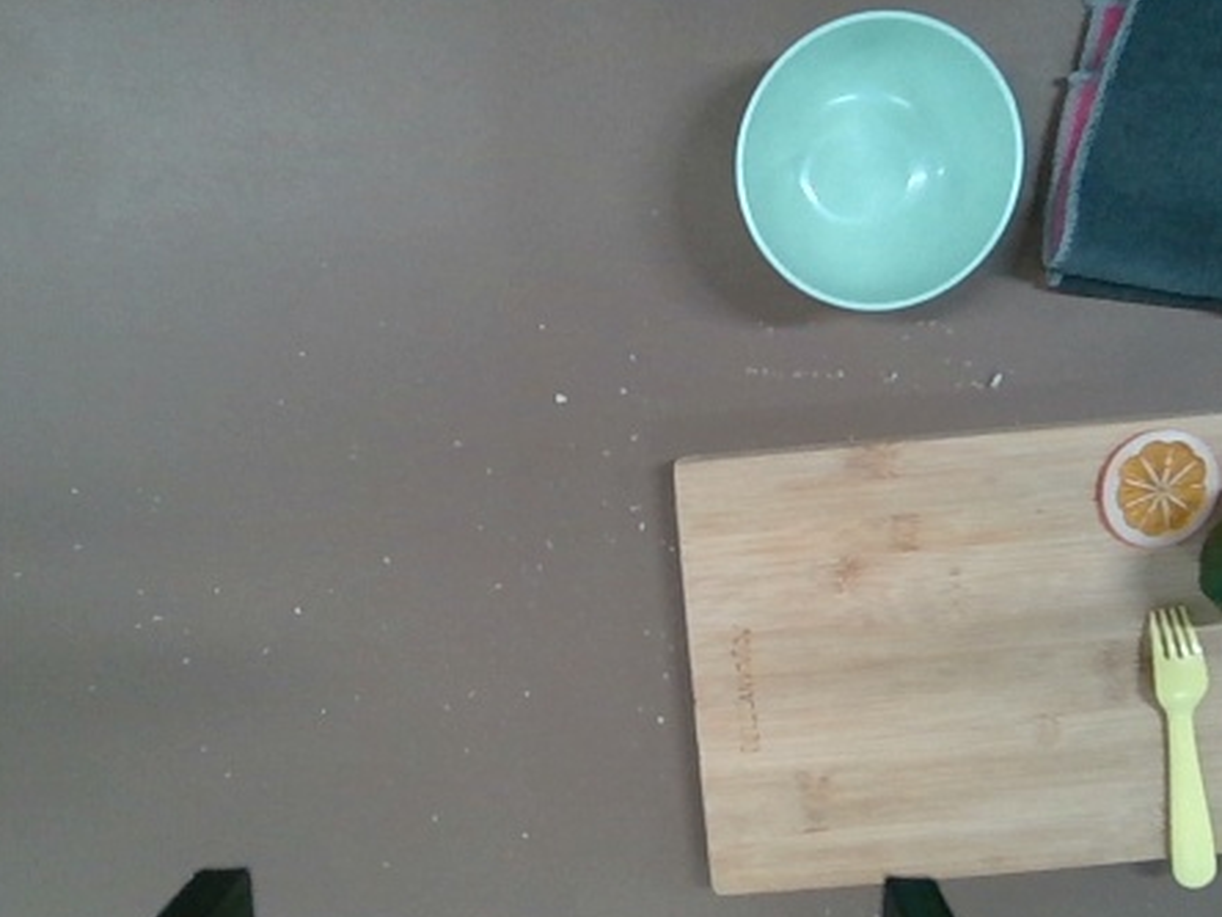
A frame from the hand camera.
the blue bowl width estimate (centimeters):
11.8
measured depth of the cutting board (centimeters):
53.0
the blue bowl z distance from camera (centimeters):
48.2
